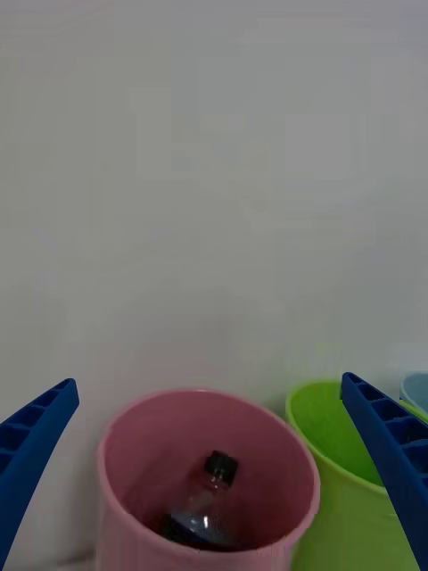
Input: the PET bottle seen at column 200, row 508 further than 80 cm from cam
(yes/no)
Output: no
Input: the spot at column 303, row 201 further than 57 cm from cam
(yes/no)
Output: no
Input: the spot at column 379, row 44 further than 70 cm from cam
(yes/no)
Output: no
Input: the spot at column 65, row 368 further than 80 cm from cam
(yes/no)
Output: no
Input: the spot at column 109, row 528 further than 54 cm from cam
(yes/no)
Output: no
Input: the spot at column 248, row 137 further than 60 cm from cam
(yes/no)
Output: no
